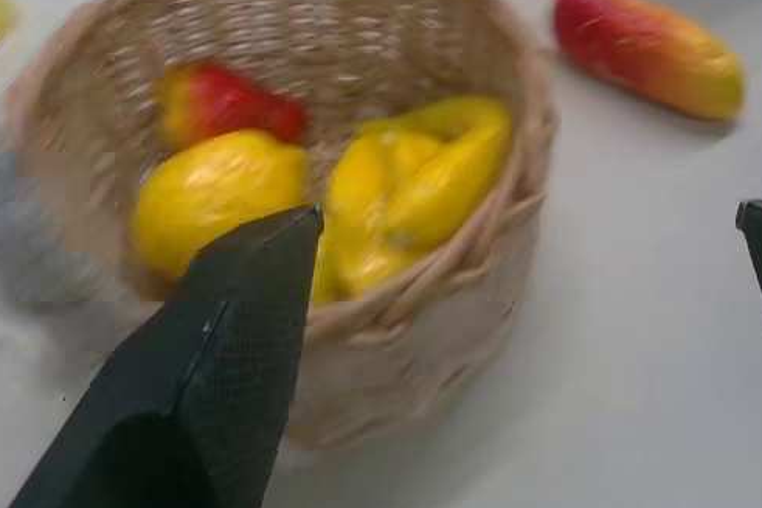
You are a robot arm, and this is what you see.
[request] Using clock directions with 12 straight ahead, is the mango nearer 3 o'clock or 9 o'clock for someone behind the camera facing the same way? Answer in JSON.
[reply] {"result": "3 o'clock"}
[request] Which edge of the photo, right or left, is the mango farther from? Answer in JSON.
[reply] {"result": "left"}
